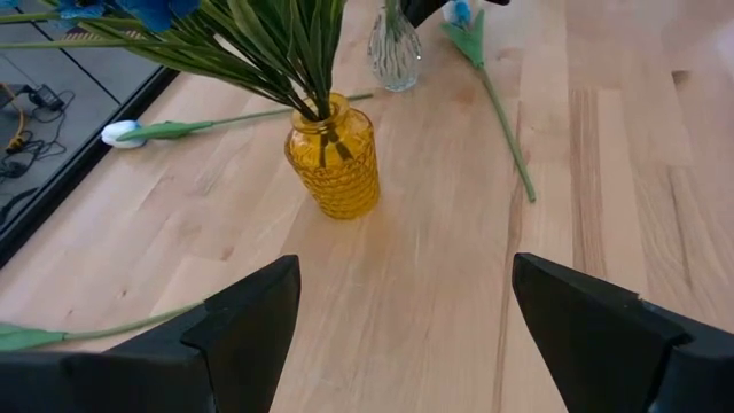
The hand is nearer to either the green stem at (516, 150) or the broad green leaf at (18, 337), and that one is the green stem.
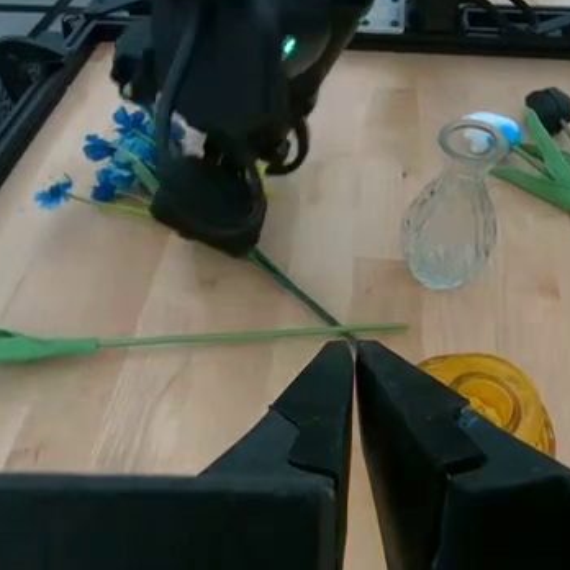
The hand is nearer to either the dark bud at (549, 102) or the green stem at (148, 339), and that one is the green stem.
